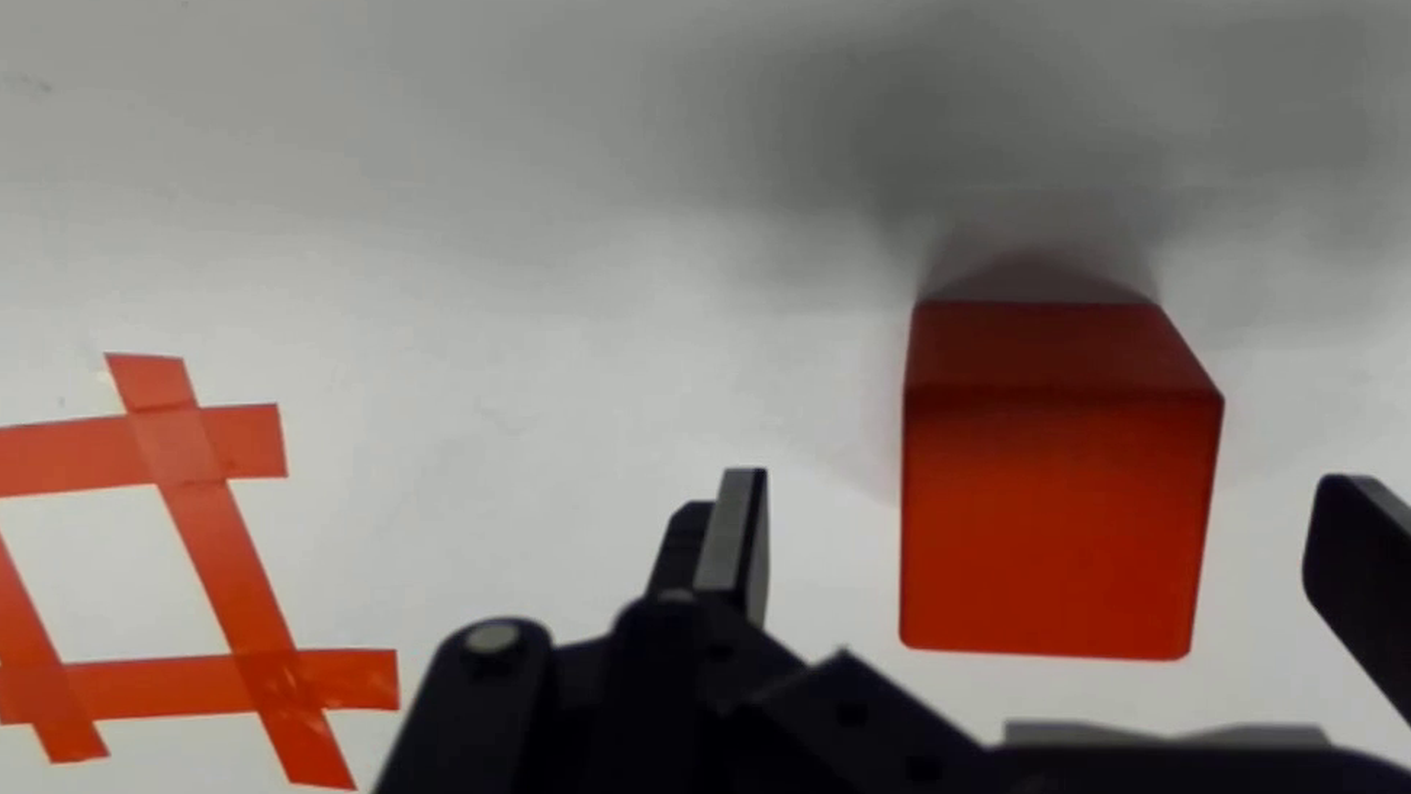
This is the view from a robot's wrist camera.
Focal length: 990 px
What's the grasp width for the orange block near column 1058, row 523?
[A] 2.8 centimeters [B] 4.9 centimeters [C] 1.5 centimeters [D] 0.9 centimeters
B
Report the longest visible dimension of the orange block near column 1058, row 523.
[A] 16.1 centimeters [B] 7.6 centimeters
B
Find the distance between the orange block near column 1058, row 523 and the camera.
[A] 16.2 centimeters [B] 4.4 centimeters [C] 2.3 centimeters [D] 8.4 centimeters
A
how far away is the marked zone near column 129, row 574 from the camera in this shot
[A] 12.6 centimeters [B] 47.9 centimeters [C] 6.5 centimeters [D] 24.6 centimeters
D
